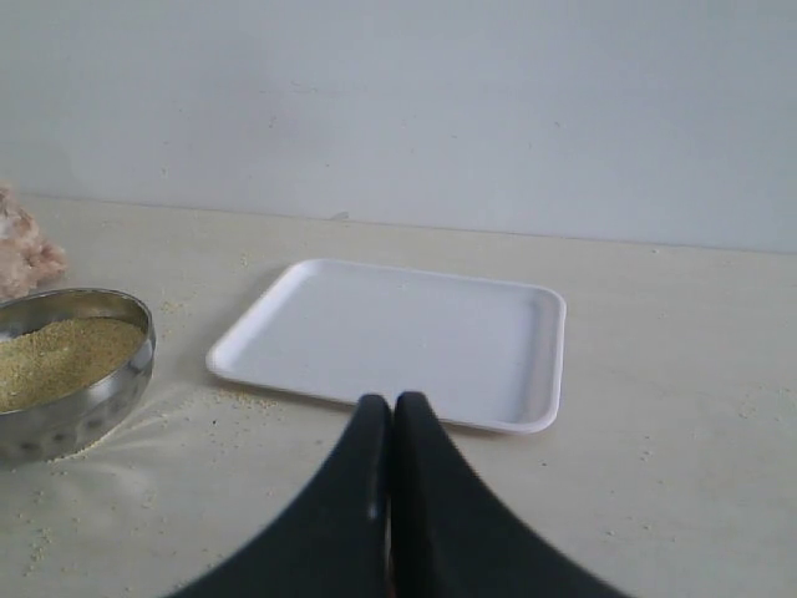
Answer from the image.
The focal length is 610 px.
[request] Test item: indicate whether the tray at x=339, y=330 is located left or right of the gripper.
[reply] left
[request] How far apart are the jaw tips and the bowl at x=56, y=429, in centimetres?
[reply] 31.0
[request] Looking down the gripper's axis, how far ahead of the tips is the tray, in centimetres?
[reply] 37.1
